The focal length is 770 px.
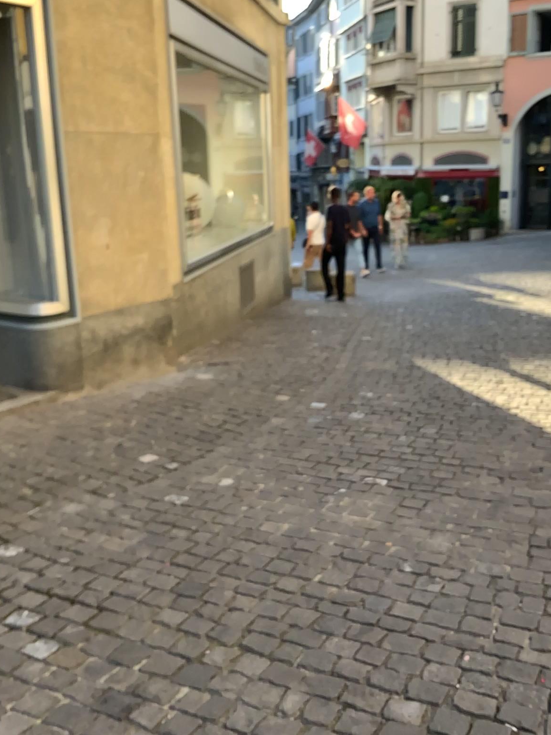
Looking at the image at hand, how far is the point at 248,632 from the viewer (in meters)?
2.40

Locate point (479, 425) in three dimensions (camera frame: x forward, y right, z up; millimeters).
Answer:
(4450, 1187, -337)

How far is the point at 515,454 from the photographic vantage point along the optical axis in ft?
13.1

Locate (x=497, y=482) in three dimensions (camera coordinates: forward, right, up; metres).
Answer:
(3.60, 1.04, -0.54)

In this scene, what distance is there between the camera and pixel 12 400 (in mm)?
4879

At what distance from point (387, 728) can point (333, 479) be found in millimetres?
1742

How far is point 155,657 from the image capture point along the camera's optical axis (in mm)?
2279

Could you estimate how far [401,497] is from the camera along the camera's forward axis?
3.44 m

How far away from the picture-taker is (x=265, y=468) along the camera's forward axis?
12.5 ft

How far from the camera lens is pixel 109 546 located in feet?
9.78

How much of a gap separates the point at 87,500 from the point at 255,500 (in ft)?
2.40

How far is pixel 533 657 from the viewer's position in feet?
7.39

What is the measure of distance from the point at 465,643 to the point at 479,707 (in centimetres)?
29

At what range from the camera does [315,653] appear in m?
2.28

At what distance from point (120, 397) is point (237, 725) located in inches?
127

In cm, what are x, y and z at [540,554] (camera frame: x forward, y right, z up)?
(289, 99, -70)
